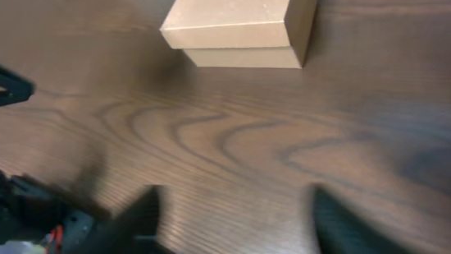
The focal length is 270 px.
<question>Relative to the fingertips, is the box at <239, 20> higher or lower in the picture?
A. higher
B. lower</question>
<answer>A</answer>
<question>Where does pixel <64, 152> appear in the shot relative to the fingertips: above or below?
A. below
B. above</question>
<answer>B</answer>
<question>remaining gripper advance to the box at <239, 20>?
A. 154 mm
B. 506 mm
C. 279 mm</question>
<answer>C</answer>
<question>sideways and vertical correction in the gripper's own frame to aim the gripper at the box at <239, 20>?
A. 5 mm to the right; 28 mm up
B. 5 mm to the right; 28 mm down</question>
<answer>A</answer>
